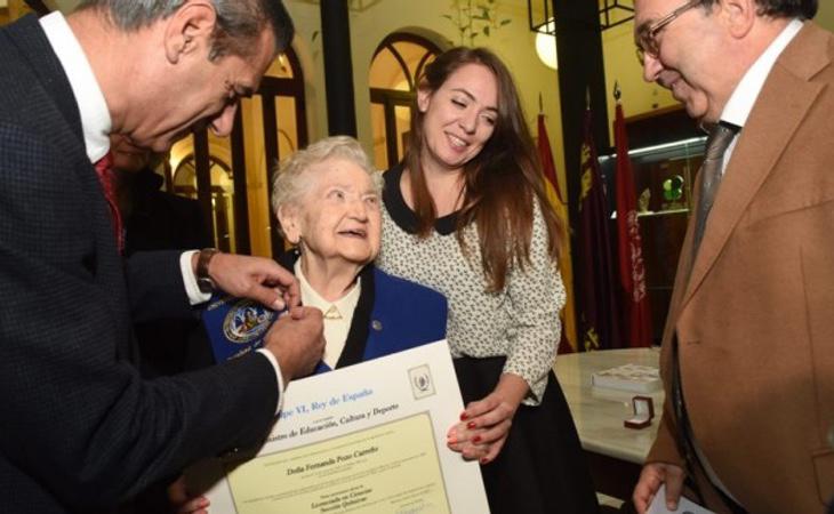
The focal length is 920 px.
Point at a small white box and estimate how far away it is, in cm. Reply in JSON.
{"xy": [628, 378], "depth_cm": 217.2}
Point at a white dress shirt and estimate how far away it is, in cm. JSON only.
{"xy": [102, 130], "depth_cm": 113.8}
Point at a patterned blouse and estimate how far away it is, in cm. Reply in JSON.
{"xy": [470, 296], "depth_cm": 164.1}
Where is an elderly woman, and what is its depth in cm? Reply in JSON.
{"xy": [334, 264], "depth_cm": 156.1}
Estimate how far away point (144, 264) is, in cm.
151.9
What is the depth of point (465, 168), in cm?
177.7
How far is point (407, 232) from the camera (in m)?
1.684
